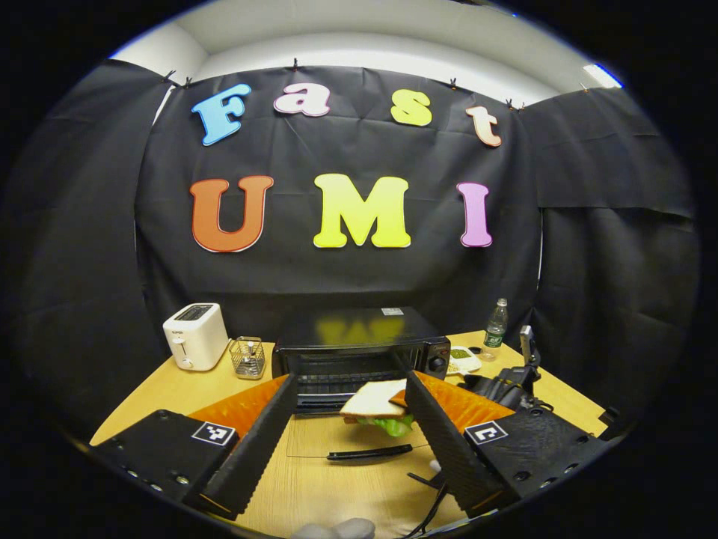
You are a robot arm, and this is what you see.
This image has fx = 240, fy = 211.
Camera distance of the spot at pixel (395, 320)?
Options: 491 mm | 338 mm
491 mm

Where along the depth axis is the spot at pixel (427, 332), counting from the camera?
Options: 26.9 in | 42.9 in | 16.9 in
16.9 in

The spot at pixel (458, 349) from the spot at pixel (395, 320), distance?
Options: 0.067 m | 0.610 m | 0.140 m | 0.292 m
0.292 m

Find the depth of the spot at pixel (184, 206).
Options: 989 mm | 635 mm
635 mm

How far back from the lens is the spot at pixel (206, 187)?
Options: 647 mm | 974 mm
647 mm

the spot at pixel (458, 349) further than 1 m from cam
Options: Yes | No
No

